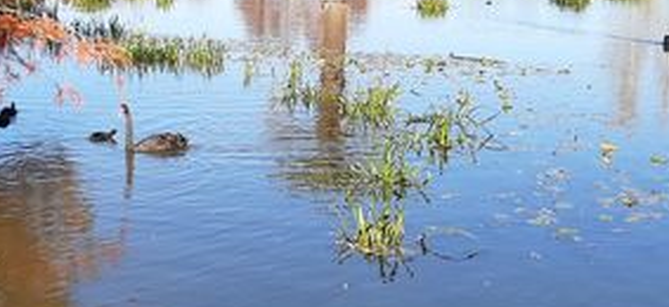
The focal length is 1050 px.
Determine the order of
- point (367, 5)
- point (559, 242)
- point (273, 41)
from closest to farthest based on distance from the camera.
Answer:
point (559, 242)
point (273, 41)
point (367, 5)

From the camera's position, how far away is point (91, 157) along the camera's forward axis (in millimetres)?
18137

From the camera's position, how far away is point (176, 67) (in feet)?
90.7

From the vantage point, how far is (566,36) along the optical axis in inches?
1456

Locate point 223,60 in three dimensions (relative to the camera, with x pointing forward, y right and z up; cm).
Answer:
(2885, -308, 258)

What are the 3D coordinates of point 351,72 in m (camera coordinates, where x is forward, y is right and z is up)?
(27.75, 0.43, 2.15)

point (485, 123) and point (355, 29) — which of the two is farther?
point (355, 29)

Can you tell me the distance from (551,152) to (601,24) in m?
24.0

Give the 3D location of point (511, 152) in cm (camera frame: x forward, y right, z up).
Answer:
(1880, 315, 2)

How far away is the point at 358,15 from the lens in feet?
142

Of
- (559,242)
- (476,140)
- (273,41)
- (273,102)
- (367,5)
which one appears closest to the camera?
(559,242)

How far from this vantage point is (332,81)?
2628cm

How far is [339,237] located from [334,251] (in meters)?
0.56

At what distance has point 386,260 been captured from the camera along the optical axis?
503 inches

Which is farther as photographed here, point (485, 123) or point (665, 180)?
point (485, 123)

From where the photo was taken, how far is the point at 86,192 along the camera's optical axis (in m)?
15.8

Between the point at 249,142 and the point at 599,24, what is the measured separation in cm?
2557

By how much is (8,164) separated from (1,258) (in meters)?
5.25

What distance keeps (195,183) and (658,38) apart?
2487 centimetres

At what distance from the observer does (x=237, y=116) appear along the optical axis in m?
21.6

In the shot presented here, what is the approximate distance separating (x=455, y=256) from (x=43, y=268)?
5010 mm

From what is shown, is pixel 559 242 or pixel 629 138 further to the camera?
pixel 629 138

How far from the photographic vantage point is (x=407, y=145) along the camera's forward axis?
18880 mm
